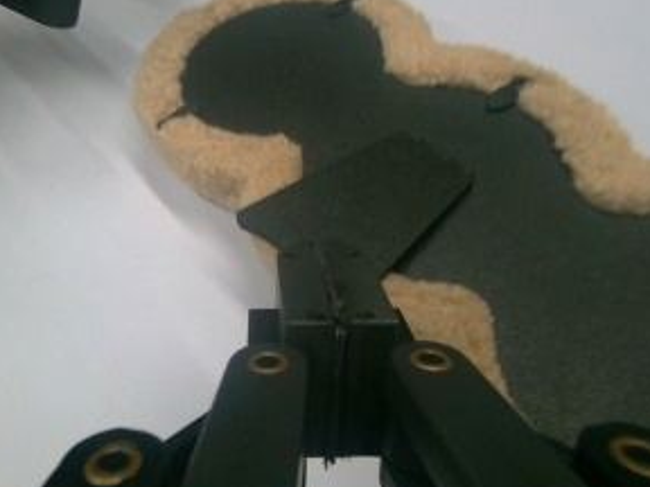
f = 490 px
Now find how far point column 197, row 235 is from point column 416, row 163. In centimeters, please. 9.0 cm.
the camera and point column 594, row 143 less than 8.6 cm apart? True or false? False.
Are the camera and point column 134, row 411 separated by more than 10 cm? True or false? True.
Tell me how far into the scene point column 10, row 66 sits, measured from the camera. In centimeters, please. 26.4 cm.
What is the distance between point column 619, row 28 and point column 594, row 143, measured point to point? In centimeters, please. 12.3 cm.
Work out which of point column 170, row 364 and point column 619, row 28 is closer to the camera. Point column 170, row 364.
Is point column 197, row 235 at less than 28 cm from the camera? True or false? True.
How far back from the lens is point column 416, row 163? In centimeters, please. 17.2 cm.
